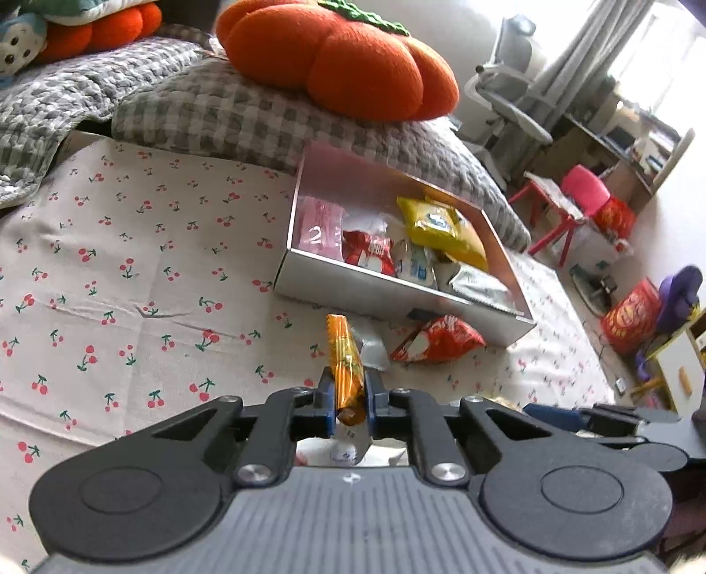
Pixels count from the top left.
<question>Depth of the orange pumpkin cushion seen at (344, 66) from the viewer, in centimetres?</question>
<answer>About 28.6 cm</answer>
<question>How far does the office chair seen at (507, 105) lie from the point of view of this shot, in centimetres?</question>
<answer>About 135.0 cm</answer>
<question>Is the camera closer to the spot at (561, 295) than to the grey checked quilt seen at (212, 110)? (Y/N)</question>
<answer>N</answer>
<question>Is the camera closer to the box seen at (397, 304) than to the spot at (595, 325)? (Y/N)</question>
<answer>Y</answer>
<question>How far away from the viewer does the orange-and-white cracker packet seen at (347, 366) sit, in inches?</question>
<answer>About 5.3 in</answer>
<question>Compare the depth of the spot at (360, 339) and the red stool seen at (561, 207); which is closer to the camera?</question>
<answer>The spot at (360, 339)</answer>
